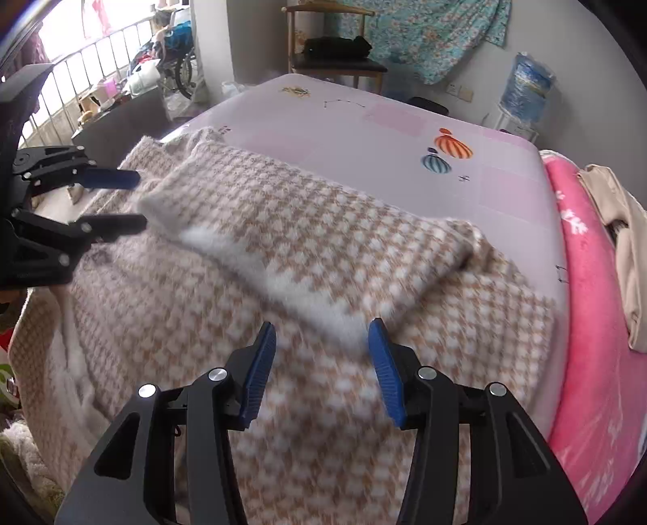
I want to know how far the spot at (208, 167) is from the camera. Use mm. 194 millimetres.
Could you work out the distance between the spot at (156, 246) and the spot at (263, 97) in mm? 375 millimetres.
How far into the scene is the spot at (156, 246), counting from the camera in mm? 157 millimetres.
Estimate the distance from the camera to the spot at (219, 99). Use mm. 1205 millimetres.
